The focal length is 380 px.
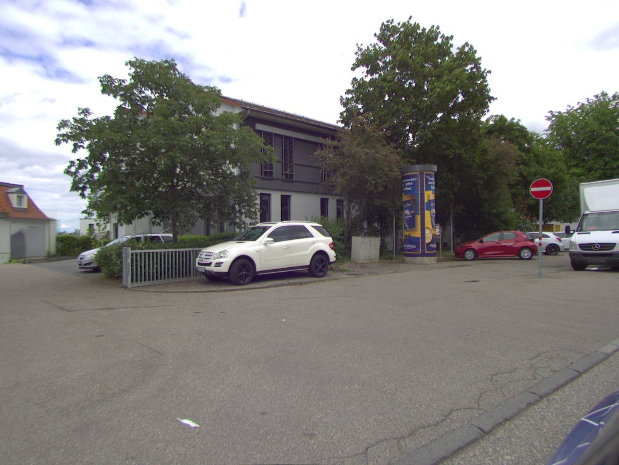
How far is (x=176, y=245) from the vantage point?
12.6 metres

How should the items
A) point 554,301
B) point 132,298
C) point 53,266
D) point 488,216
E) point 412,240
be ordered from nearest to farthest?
point 554,301
point 132,298
point 412,240
point 53,266
point 488,216

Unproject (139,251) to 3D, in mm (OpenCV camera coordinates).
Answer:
(-5119, 543, 11298)

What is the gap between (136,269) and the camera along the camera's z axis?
11548 mm

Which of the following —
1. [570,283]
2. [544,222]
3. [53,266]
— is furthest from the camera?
[544,222]

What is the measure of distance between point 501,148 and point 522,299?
59.4 ft

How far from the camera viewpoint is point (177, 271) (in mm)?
13170

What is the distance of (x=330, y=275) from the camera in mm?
12793

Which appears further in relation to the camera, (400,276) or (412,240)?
(412,240)

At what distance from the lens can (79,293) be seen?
9940 millimetres

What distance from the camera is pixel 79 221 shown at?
59.9 m

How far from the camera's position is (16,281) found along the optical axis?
1257cm

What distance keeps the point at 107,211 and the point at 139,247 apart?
4.52 feet

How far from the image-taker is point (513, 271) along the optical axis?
13.8 metres

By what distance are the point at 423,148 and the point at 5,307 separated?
1996cm

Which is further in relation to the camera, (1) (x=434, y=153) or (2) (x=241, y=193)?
(1) (x=434, y=153)

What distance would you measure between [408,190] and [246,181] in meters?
7.08

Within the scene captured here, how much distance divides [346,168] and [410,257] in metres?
4.67

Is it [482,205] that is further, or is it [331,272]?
[482,205]

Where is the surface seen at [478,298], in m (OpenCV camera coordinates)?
(3.58, 1.35, 8.42)

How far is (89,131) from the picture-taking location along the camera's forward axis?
36.0ft

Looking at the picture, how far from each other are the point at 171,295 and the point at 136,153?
204 inches

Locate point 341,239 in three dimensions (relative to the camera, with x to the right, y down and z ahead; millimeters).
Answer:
(1584, 349, 19591)
